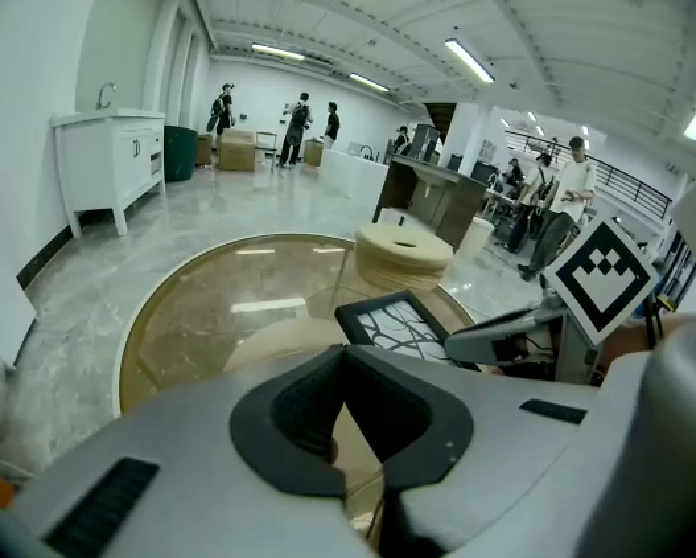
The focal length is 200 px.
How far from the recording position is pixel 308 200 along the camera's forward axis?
88.13 inches

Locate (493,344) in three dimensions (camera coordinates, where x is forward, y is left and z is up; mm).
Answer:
(150, -124, -59)

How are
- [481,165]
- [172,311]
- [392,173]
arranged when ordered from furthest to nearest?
[481,165]
[392,173]
[172,311]

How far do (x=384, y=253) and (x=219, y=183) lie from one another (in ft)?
8.62

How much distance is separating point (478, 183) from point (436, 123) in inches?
211.85

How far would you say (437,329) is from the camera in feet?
0.72

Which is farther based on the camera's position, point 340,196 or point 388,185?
point 340,196

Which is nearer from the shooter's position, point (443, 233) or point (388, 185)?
point (443, 233)

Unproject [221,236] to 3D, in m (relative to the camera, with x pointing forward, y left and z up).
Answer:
(1.197, 0.867, 0.275)

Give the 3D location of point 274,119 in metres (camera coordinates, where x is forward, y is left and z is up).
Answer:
(4.092, 1.970, 4.183)

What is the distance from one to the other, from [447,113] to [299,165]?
434.5 centimetres

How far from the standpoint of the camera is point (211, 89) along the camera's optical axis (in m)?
2.91

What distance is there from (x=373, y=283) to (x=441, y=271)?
148mm

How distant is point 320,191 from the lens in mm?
2747

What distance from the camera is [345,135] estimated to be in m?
4.94

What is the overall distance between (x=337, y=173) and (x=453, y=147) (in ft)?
11.45

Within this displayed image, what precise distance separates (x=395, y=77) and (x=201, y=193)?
514.2cm

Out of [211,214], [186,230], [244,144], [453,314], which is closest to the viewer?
[453,314]

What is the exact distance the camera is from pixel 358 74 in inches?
132.99

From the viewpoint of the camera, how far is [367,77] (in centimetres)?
349.5

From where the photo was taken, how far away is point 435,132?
14.719 feet

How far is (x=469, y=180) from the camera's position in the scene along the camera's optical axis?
4.038 feet
